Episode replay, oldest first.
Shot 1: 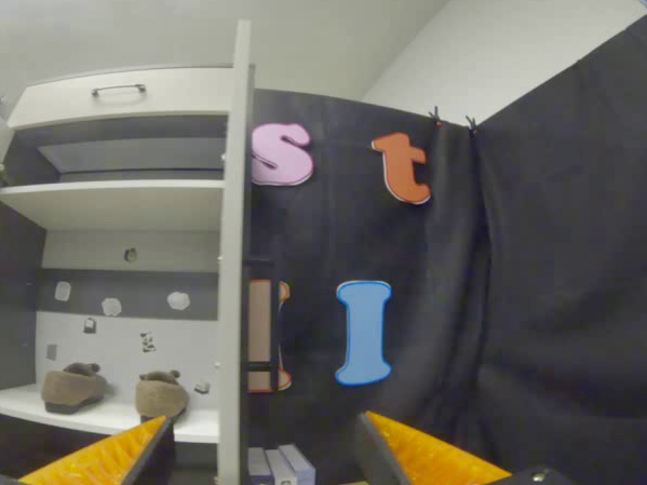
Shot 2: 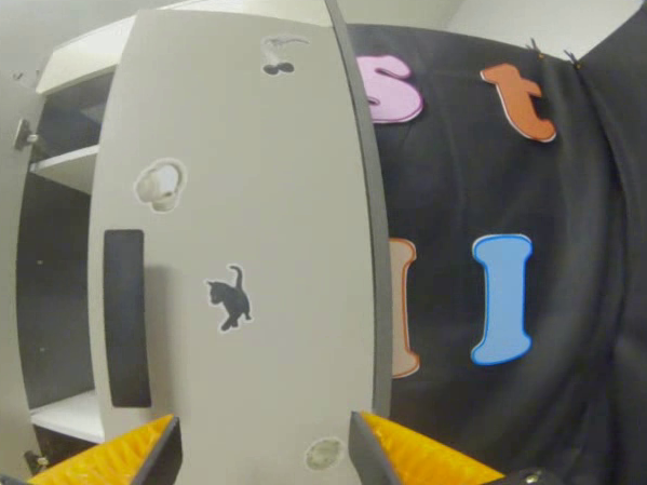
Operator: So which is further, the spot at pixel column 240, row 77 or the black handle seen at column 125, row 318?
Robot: The spot at pixel column 240, row 77.
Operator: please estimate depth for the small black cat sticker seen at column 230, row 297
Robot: 286 millimeters.
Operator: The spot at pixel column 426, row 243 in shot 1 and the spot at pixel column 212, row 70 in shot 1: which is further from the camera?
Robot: The spot at pixel column 426, row 243 in shot 1.
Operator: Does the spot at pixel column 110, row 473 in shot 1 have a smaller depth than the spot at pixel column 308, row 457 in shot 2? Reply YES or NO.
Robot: YES.
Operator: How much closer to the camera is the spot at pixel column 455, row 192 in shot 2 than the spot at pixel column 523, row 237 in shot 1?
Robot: 214 millimeters.
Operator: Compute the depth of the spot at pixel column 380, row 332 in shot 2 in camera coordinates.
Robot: 325 millimeters.
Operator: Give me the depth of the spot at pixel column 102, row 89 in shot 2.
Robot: 459 millimeters.
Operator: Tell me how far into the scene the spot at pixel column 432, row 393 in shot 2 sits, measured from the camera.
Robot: 673 millimeters.
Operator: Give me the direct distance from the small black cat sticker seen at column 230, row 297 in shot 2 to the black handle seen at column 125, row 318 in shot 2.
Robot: 92 millimeters.
